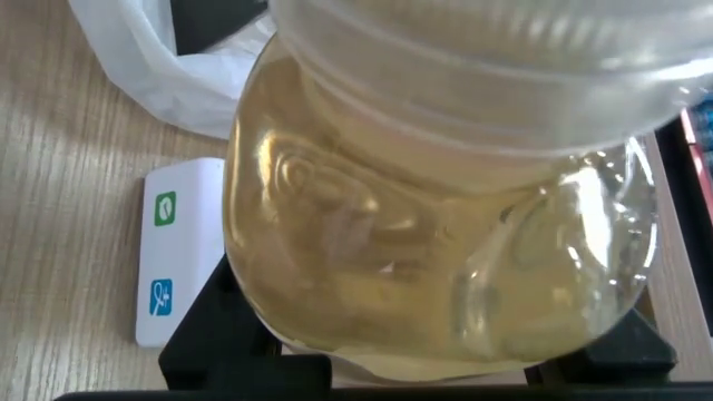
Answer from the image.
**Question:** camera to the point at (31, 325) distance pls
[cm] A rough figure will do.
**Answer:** 16cm.

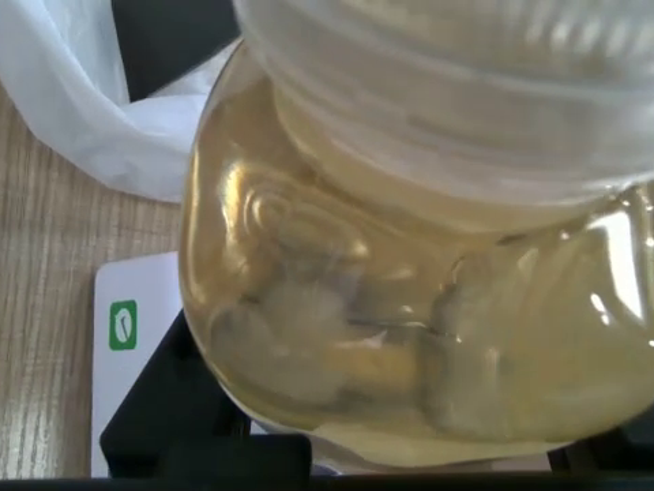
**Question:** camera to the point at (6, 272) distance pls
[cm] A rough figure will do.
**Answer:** 16cm.

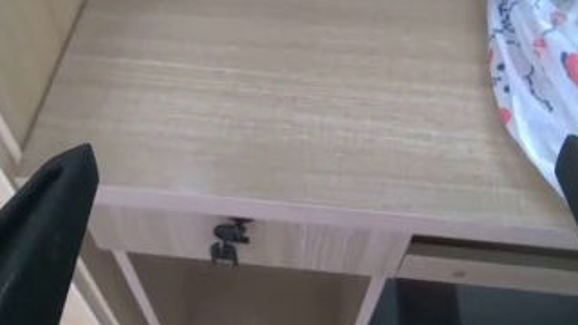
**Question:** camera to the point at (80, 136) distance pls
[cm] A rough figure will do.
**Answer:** 46cm.

